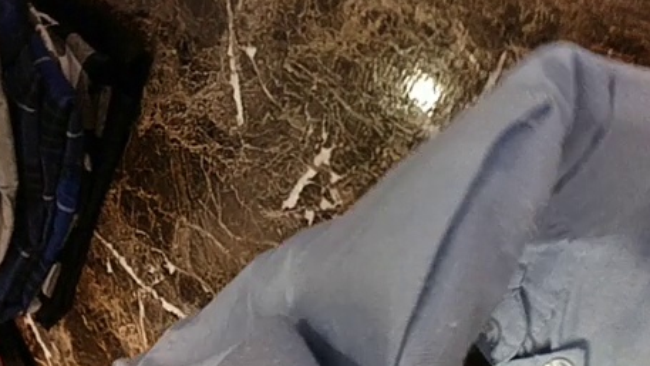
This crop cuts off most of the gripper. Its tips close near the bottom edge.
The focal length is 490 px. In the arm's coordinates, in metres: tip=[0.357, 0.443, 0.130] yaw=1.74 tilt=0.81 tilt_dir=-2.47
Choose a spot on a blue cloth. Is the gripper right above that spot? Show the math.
Blue cloth: at (615, 218)
Going straight down, the gripper lands at: (484, 294)
Gap right in the picture ≈ 0.052 m
Gap up in the picture ≈ 0.028 m
Picture right, in the arm's axes = (cos(yaw), sin(yaw)) = (cos(1.74), sin(1.74)) = (-0.168, 0.986)
Picture up, in the arm's axes = (-sin(yaw), cos(yaw)) = (-0.986, -0.168)
Move = gap right * picture right + gap up * picture up = 0.052 * (-0.168, 0.986) + 0.028 * (-0.986, -0.168) = (-0.036, 0.047) m
Target = tip + move = (0.357, 0.443) + (-0.036, 0.047) = (0.321, 0.490) m
Length of the move = sqrt((-0.036)^2 + 0.047^2) = 0.059 m
Lined up (within 0.02 m)? 0.059 >= 0.02, so no
